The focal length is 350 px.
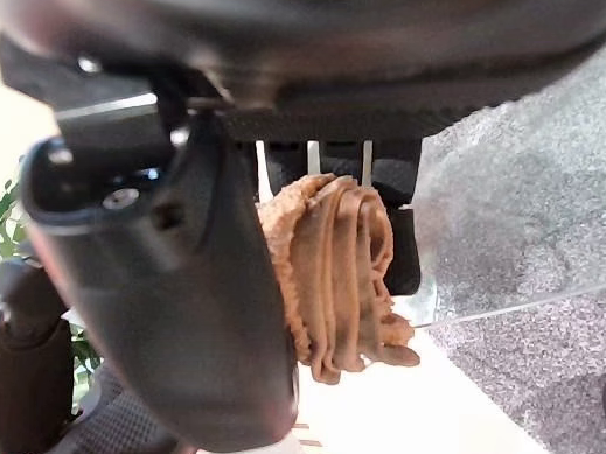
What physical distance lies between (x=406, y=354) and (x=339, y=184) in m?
0.055

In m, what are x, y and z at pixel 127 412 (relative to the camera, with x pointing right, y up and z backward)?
(-0.085, -0.090, -0.171)

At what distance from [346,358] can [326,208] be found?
43 mm

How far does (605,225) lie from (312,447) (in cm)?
84.6

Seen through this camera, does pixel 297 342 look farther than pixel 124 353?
Yes

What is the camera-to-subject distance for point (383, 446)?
743 mm

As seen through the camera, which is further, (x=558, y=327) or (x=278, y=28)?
(x=558, y=327)

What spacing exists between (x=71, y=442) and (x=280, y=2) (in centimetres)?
21.2

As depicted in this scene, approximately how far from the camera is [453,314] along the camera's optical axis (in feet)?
2.062

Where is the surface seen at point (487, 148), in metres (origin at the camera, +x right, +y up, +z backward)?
(0.317, 0.134, -0.609)

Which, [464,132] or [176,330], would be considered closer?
[176,330]

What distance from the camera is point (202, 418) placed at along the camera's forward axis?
0.250ft

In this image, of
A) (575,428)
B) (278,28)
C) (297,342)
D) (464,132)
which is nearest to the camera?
(278,28)

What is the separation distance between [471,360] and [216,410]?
25.04 inches

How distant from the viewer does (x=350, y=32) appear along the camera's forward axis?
1.88 inches

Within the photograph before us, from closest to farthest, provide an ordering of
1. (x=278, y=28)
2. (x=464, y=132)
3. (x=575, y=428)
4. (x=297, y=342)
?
(x=278, y=28) → (x=297, y=342) → (x=575, y=428) → (x=464, y=132)

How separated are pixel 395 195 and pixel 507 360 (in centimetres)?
55.5

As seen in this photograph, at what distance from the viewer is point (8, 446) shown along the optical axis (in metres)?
0.164

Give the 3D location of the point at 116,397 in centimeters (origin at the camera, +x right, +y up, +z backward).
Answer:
(-9.6, -8.8, -18.0)

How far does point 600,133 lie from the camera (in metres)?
0.484

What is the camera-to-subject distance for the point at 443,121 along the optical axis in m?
0.077

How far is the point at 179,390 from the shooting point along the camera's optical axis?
0.070 meters

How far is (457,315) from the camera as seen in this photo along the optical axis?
624mm
